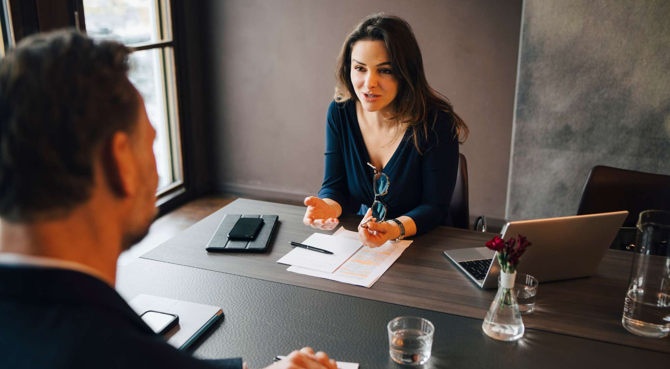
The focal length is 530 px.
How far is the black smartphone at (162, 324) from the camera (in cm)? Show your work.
Opposite edges: (140, 316), (178, 322)
Physical size across the line of sight ≈ 8.7 cm
Apparent size = √((178 - 140)² + (322 - 316)²) = 38 px
Distance from the camera = focal length × physical size / apparent size = 530 × 8.7 / 38 = 121.3 cm
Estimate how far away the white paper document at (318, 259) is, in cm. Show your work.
Opposite edges: (277, 261), (362, 245)
Physical size across the line of sight ≈ 26.1 cm
Apparent size = √((362 - 277)² + (261 - 245)²) = 86 px
Distance from the camera = focal length × physical size / apparent size = 530 × 26.1 / 86 = 160.8 cm
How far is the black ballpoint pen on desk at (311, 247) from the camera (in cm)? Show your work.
Opposite edges: (289, 242), (333, 253)
Physical size across the line of sight ≈ 13.9 cm
Apparent size = √((333 - 289)² + (253 - 242)²) = 45 px
Distance from the camera = focal length × physical size / apparent size = 530 × 13.9 / 45 = 163.7 cm
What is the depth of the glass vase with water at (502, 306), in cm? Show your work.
Opposite edges: (515, 273), (499, 340)
Physical size across the line of sight ≈ 15.3 cm
Apparent size = √((515 - 499)² + (340 - 273)²) = 69 px
Distance from the camera = focal length × physical size / apparent size = 530 × 15.3 / 69 = 117.5 cm
